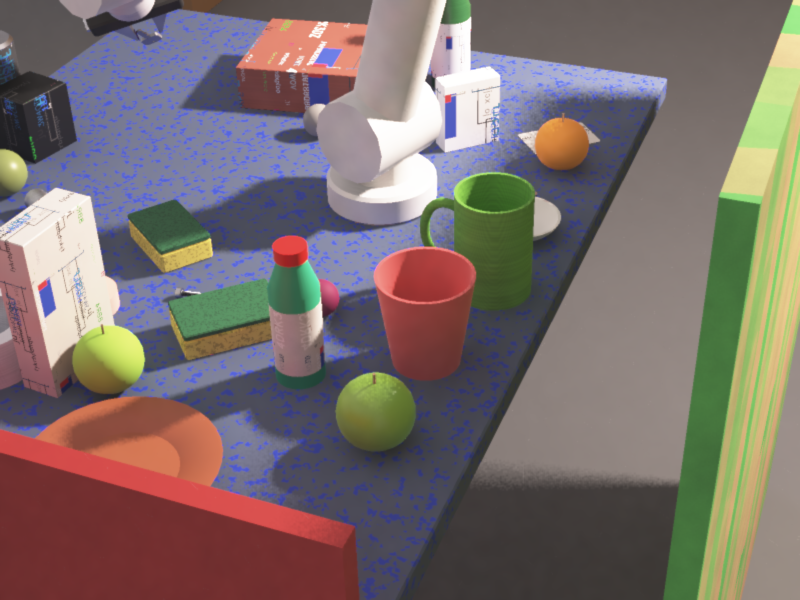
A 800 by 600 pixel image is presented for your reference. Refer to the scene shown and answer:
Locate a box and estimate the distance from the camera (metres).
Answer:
(35, 116), 1.517 metres

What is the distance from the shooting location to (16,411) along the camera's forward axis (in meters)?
1.165

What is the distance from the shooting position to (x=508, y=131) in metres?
1.580

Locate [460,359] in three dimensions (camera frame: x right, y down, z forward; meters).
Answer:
(0.057, 0.056, 1.204)

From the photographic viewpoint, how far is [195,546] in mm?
851

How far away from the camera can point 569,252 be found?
1357 millimetres

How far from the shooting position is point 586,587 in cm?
186.3

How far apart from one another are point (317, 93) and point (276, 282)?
0.545 m

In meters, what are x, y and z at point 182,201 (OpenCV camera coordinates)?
(-0.247, -0.112, 1.461)

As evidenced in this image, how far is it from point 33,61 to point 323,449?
8.407 ft

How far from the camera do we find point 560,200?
1443 millimetres

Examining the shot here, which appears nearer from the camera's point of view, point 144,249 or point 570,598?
point 144,249

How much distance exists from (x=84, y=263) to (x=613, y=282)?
4.925 ft

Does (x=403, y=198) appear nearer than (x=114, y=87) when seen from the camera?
Yes

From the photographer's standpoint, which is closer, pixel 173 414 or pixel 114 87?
pixel 173 414

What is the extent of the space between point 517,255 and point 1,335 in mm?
489

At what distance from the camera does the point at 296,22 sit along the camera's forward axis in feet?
5.665

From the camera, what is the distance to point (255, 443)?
1.122m
